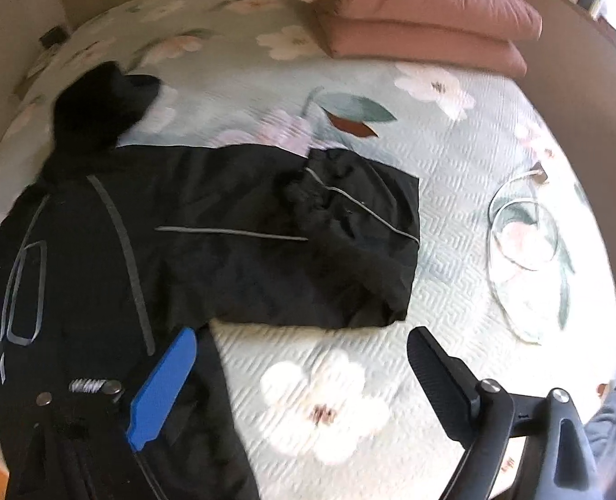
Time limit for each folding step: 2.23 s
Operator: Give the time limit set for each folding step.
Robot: 2.23 s
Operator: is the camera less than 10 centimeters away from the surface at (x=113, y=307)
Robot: no
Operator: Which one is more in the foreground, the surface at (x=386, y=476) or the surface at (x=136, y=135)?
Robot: the surface at (x=386, y=476)
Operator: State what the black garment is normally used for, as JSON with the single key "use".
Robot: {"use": "wearing on the upper body"}
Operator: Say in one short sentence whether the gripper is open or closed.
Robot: The gripper is open.
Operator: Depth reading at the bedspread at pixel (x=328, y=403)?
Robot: 28.5 centimeters
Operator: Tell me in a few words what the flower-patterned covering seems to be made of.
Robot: Quilted or textured fabric
